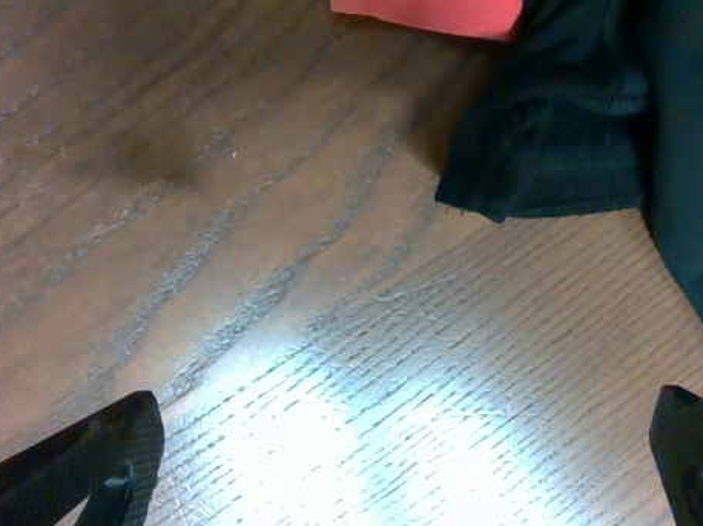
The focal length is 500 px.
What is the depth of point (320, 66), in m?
0.150
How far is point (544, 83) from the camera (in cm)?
14.0
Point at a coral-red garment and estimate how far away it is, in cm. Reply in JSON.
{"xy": [453, 3], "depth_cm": 14.0}
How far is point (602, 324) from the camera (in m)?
0.187
